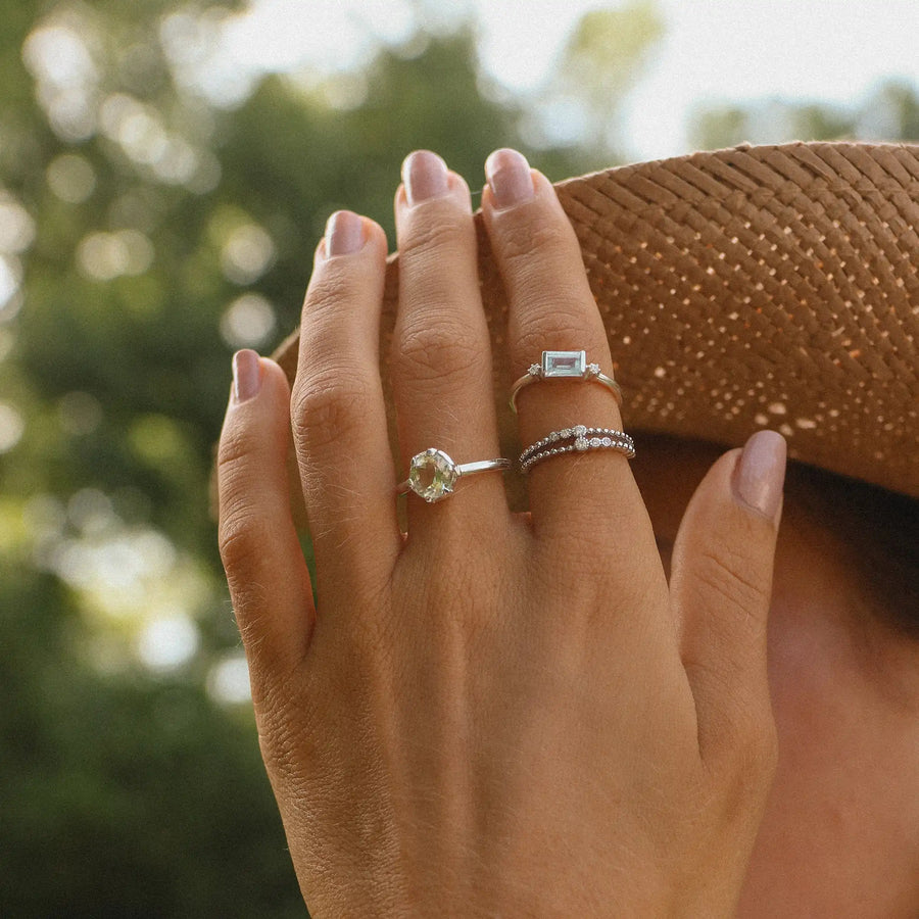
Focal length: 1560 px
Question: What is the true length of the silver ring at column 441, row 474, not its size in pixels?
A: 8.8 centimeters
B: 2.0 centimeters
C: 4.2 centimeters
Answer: B

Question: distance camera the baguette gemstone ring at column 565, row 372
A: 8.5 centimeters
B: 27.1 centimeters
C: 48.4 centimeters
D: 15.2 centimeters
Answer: B

